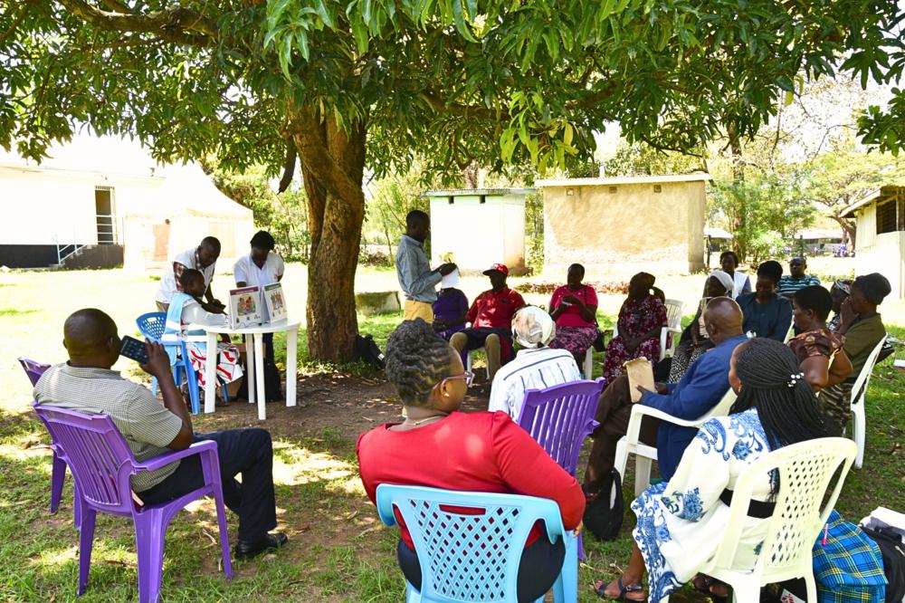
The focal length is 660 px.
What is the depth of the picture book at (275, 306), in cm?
648.8
